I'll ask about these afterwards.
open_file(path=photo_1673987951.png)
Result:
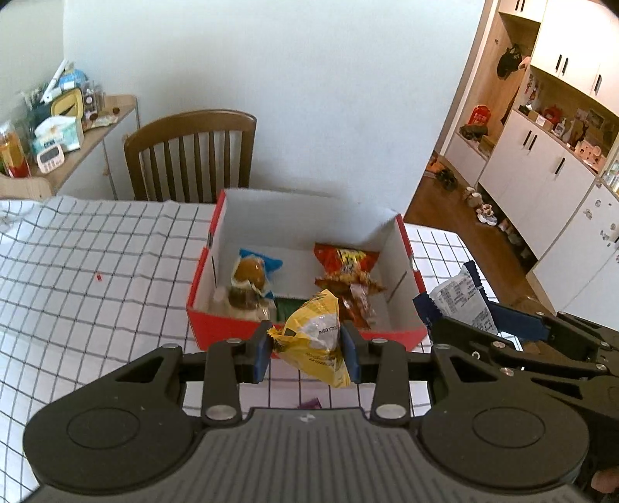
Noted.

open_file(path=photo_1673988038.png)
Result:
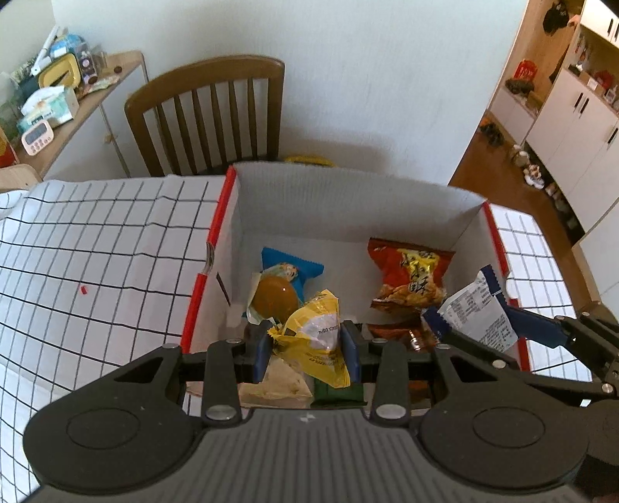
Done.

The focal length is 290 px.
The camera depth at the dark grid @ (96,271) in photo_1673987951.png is 39 cm.
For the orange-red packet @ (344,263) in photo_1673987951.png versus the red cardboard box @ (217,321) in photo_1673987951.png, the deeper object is the orange-red packet.
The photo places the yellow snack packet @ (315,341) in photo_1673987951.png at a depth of 12 cm.
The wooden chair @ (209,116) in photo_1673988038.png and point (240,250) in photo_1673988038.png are 63 cm apart.
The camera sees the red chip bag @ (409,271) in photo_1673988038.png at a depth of 28 cm.
